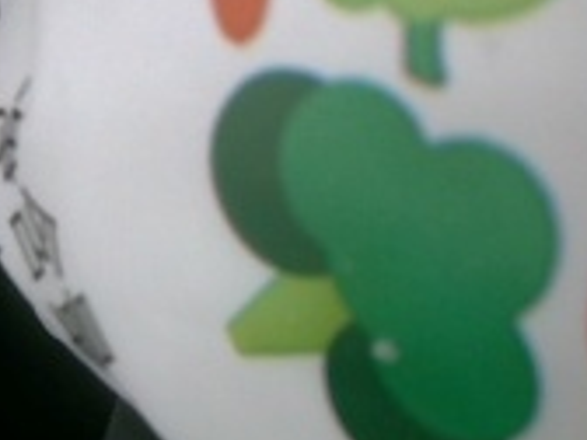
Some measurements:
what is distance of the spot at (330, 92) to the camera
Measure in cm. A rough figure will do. 6 cm.
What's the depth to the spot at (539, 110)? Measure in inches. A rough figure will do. 2 in.
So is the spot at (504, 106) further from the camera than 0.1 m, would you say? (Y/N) N.
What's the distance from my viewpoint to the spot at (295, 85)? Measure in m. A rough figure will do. 0.06 m.
